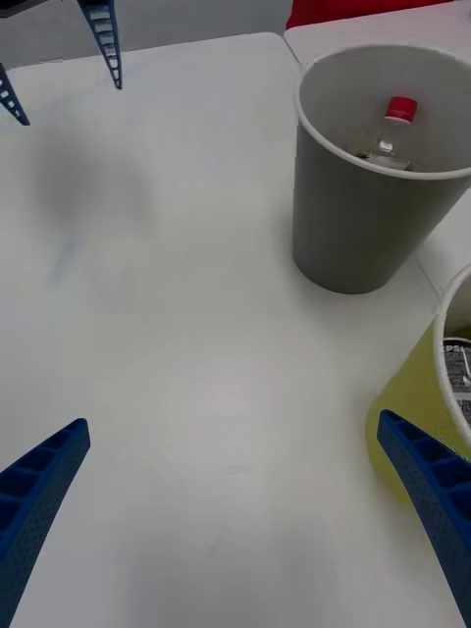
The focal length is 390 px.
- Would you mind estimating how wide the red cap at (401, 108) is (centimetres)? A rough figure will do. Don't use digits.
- Three centimetres
